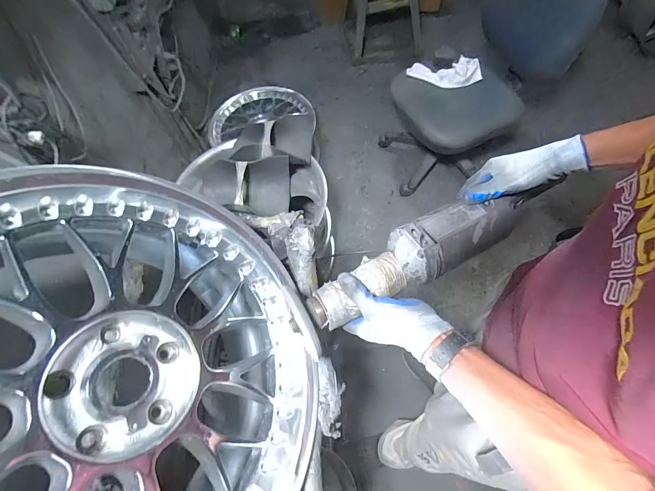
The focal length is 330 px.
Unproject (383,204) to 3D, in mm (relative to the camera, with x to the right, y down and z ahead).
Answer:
(248, -181, 1439)

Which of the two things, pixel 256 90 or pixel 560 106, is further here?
pixel 560 106

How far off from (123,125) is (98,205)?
0.85 m

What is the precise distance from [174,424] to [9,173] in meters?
0.32

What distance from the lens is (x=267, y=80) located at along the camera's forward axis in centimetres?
176.9

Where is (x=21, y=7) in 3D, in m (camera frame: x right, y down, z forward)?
(-0.690, -0.539, 0.762)

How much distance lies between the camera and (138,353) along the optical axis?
405 millimetres

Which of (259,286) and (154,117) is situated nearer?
(259,286)

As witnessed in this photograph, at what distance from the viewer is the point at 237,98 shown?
1.43 metres

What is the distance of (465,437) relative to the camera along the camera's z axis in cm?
50.7

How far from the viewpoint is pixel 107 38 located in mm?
944

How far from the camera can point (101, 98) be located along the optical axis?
982 millimetres

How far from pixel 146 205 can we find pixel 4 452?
11.15 inches

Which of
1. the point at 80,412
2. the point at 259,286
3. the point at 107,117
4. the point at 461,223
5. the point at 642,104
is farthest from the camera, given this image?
the point at 642,104

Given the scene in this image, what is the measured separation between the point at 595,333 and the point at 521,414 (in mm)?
106

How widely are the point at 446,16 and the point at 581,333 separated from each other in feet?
6.98

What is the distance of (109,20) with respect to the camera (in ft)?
3.08

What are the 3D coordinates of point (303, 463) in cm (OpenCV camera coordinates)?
(-3.0, 28.7, 44.6)

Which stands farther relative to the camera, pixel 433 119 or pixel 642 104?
pixel 642 104

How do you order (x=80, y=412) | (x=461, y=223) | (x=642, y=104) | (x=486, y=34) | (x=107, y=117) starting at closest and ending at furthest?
(x=80, y=412) → (x=461, y=223) → (x=107, y=117) → (x=486, y=34) → (x=642, y=104)

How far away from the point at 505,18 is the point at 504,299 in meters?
1.12

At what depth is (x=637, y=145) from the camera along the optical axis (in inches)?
15.35

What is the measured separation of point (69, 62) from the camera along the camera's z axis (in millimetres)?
876
